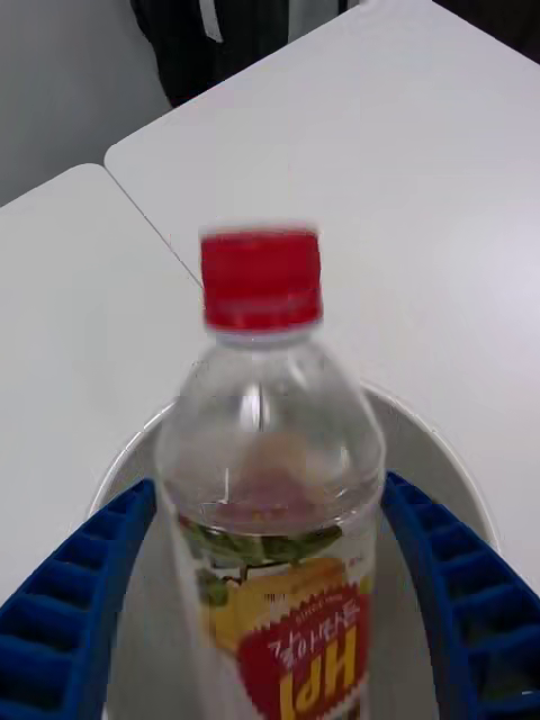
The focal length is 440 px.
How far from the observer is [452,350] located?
0.486 metres

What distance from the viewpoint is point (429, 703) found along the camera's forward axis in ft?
0.696

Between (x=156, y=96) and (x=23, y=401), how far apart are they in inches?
40.90

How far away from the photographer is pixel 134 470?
24.9cm

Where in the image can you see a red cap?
[261, 280]

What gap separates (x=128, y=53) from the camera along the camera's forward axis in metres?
1.089

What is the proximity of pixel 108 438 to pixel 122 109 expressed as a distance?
107.0cm

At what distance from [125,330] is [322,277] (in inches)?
9.67

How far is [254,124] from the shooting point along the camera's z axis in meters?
0.647

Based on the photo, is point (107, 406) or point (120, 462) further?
point (107, 406)

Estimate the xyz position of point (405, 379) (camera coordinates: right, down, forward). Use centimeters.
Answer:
(15.2, 1.8, 47.8)

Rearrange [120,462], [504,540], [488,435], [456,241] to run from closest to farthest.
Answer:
[120,462] < [504,540] < [488,435] < [456,241]

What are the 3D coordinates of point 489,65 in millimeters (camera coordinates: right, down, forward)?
(338, -449, 658)

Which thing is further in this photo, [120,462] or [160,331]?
[160,331]

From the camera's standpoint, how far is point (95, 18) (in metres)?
1.003

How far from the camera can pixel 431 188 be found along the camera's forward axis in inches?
22.67

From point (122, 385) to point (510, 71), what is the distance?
715 millimetres

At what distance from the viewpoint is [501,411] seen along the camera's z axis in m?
0.456
